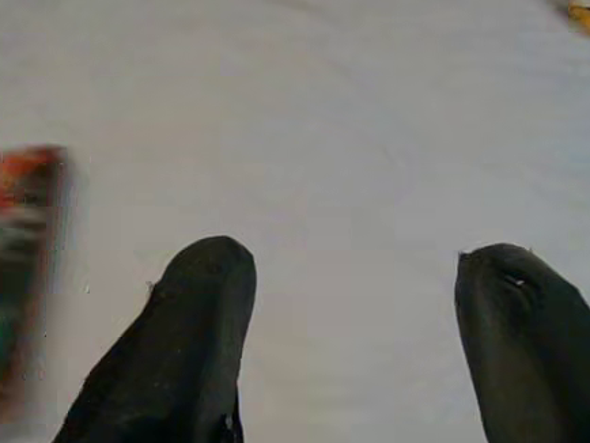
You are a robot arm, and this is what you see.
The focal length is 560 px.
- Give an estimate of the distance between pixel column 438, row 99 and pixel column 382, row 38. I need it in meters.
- 0.127 meters
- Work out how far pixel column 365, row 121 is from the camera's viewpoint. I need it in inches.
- 17.5 inches
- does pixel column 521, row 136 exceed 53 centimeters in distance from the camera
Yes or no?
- no
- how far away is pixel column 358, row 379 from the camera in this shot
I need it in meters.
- 0.276 meters
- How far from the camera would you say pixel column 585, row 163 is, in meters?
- 0.395 meters
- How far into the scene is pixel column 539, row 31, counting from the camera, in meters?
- 0.561 meters
